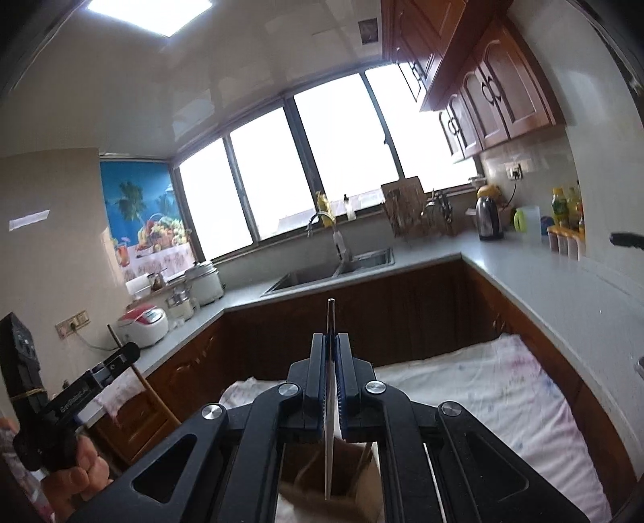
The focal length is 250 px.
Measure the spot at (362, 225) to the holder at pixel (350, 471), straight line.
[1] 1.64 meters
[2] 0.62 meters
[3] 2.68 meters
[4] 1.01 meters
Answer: [1] 1.64 meters
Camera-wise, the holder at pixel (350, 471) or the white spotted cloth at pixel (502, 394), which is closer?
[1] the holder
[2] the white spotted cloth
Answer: [1] the holder
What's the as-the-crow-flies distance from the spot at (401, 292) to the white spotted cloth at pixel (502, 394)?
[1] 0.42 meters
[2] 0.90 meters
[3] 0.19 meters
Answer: [2] 0.90 meters
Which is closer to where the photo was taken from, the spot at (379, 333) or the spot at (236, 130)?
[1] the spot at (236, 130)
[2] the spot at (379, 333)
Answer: [2] the spot at (379, 333)
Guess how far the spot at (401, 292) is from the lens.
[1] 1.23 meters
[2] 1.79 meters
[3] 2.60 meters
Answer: [1] 1.23 meters
